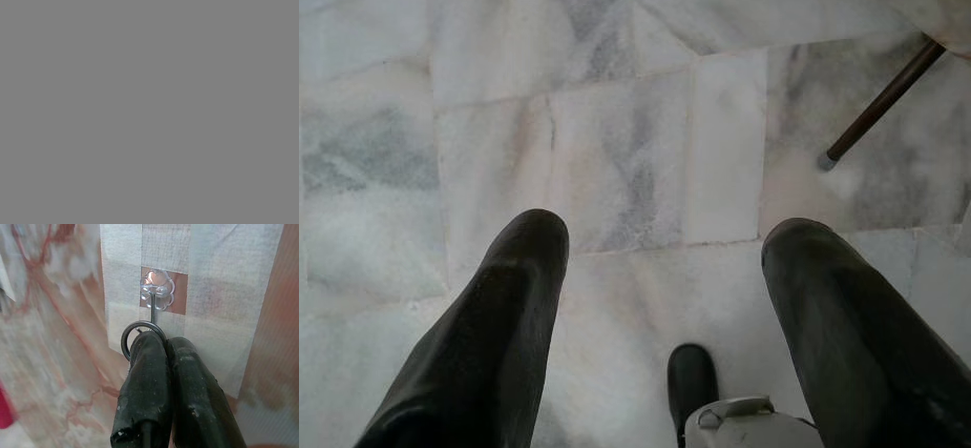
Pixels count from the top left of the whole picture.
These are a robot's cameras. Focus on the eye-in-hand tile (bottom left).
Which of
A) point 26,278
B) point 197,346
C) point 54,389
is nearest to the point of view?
point 197,346

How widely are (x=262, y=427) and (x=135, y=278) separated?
0.113m

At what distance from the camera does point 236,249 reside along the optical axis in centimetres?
8.0

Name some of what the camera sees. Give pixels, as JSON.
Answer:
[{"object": "clear stick-on hook", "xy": [156, 294]}, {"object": "dark key ring", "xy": [126, 337]}]

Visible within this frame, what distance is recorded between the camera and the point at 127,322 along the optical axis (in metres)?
0.134

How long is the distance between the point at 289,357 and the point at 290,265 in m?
0.040

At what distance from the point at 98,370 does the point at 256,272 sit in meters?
0.157

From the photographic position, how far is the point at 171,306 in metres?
0.109

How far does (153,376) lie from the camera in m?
0.063

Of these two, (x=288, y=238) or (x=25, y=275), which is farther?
(x=25, y=275)

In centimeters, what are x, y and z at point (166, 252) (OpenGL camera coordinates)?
(1.0, 4.3, -9.9)

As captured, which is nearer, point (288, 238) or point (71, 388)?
point (288, 238)

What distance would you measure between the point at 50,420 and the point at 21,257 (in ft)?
1.054

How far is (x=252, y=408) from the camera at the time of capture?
10.2cm

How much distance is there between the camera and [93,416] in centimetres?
23.7

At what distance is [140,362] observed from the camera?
0.072 meters

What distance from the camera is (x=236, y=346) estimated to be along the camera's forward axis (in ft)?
0.311

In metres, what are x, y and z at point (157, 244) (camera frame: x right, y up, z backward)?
(0.005, 0.048, -0.101)
